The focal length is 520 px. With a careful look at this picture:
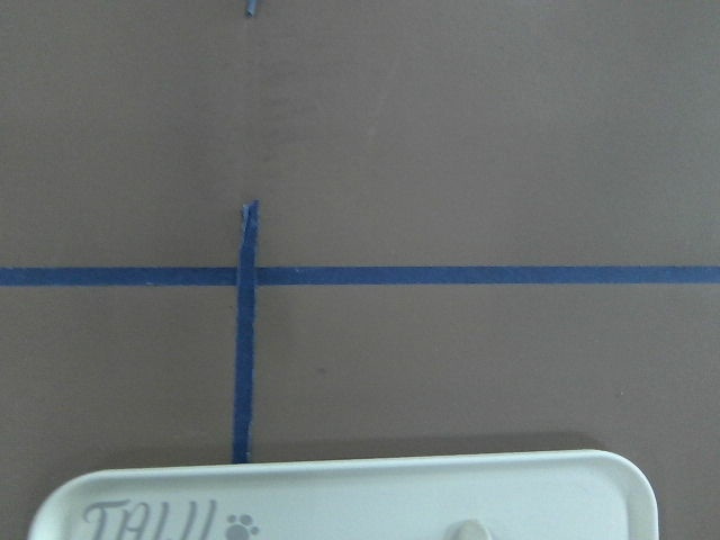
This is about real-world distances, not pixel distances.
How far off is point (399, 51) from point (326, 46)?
41 millimetres

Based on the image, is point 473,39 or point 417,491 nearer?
point 417,491

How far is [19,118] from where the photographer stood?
0.271 metres

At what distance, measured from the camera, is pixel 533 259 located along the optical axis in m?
0.288

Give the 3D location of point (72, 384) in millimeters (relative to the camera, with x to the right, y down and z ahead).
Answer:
(-144, 56, 261)

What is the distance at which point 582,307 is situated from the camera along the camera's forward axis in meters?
0.288

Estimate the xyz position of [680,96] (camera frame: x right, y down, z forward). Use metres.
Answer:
(0.187, -0.103, 0.304)

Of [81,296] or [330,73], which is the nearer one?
[81,296]

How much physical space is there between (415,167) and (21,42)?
21.9cm

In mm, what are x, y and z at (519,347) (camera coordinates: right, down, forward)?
(86, 40, 283)

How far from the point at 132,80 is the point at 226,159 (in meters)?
0.065

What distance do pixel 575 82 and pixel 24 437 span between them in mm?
348

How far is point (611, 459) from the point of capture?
0.273 m

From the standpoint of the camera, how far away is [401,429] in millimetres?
274

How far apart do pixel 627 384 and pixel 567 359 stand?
0.119ft

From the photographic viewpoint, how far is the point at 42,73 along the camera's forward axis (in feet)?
0.898

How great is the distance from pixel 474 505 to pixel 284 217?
179 millimetres

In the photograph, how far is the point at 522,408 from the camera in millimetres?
281

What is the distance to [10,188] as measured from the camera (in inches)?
10.51

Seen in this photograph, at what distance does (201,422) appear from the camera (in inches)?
10.44
